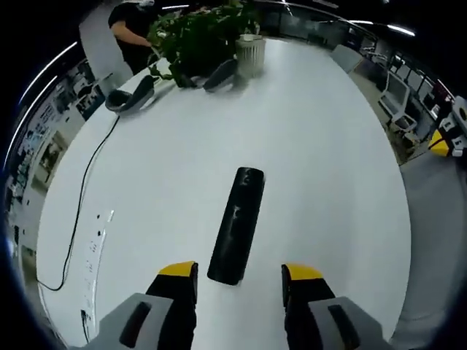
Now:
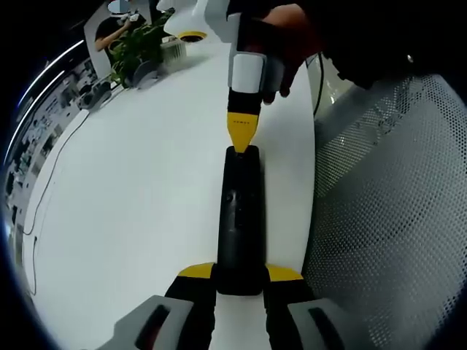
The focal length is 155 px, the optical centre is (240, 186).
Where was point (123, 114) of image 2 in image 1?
[226, 134]
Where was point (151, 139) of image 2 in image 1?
[323, 188]
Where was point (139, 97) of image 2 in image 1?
[230, 108]
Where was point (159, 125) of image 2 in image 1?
[319, 169]
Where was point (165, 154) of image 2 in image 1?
[348, 207]
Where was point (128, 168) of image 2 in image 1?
[319, 226]
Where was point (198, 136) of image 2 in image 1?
[361, 189]
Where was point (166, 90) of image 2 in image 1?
[273, 109]
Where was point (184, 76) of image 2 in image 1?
[274, 89]
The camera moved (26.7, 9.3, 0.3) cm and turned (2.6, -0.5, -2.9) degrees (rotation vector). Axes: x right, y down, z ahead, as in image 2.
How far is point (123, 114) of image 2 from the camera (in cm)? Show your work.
In image 1: (226, 134)
Lens distortion: too large to triangulate
Depth by eye ≈ 26.5 cm
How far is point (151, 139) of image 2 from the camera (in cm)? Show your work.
In image 1: (323, 188)
Lens distortion: too large to triangulate
Depth by eye ≈ 20.5 cm
